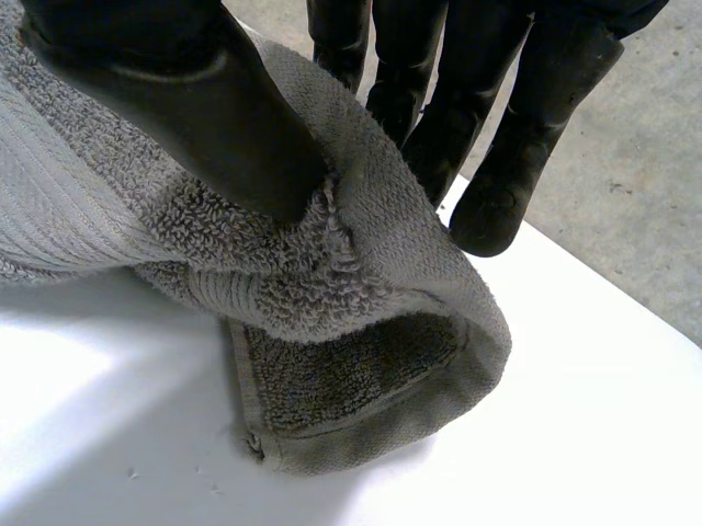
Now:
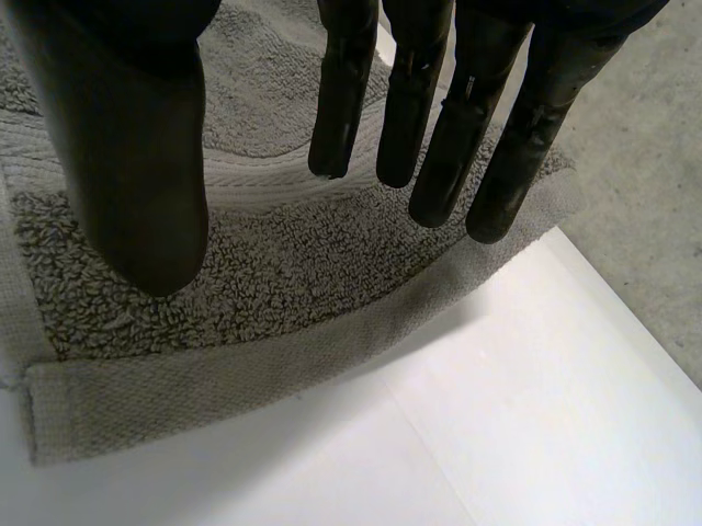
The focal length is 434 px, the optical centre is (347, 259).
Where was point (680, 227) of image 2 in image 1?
[592, 169]
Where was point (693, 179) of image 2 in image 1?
[592, 124]
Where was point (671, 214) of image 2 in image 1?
[582, 159]
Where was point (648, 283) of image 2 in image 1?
[579, 225]
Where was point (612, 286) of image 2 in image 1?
[550, 236]
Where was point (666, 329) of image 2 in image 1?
[604, 262]
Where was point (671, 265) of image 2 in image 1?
[594, 205]
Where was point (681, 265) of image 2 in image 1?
[602, 203]
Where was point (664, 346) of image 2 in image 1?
[607, 277]
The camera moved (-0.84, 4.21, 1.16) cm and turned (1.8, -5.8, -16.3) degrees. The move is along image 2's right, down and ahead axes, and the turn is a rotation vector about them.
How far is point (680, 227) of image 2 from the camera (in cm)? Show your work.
In image 1: (592, 169)
Lens distortion: small
Without the rotation = (592, 169) rotated by (-1.8, 5.8, 16.3) degrees = (667, 261)
Disparity in y = 261 - 227 = 34 px
Pixels from centre = 261 - 259 = 2 px
Depth = (focal length * move down - pixels from centre * move ahead) / disparity = (434 * 4.21 - 2 * 1.16) / 34 = (1827.14 - 2.32) / 34 = 1824.82 / 34 = 53.7 cm
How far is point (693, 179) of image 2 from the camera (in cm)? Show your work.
In image 1: (592, 124)
Lens distortion: small
Without the rotation = (592, 124) rotated by (-1.8, 5.8, 16.3) degrees = (680, 215)
Disparity in y = 215 - 179 = 36 px
Pixels from centre = 215 - 259 = -44 px
Depth = (focal length * move down - pixels from centre * move ahead) / disparity = (434 * 4.21 - (-44) * 1.16) / 36 = (1827.14 - (-51.04)) / 36 = 1878.18 / 36 = 52.2 cm
